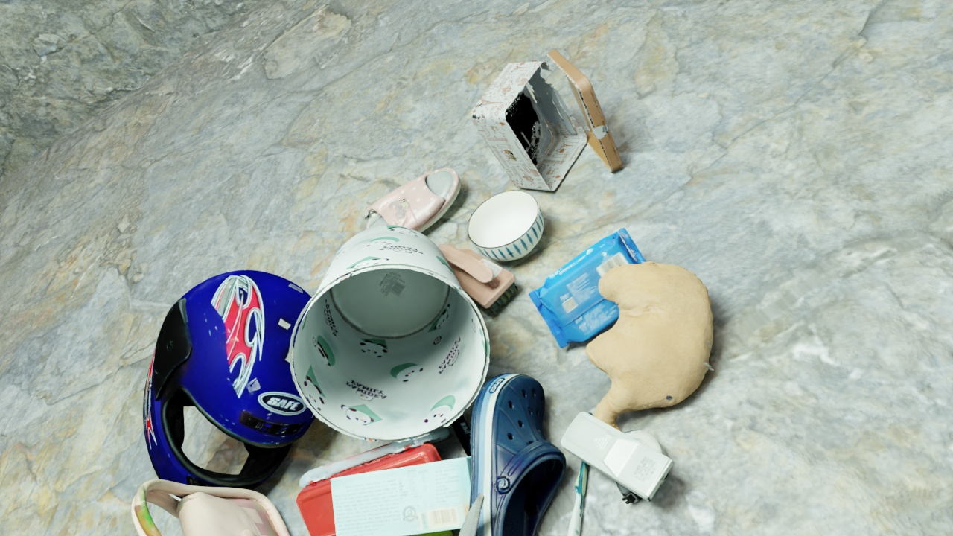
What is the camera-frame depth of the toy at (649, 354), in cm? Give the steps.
Edge pixels: (615, 267), (615, 427)
Actual span across the view ≈ 18.6 cm
Span in pixels = 427 − 267 = 160 px
Focal length ≈ 680 px
Distance = focal length × actual span / span in pixels = 680 × 18.6 / 160 = 79.1 cm
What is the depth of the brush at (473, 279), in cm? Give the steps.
Edge pixels: (440, 244), (503, 308)
Actual span across the view ≈ 13.5 cm
Span in pixels = √((503 − 440)² + (308 − 244)²) = 90 px
Distance = focal length × actual span / span in pixels = 680 × 13.5 / 90 = 102.0 cm
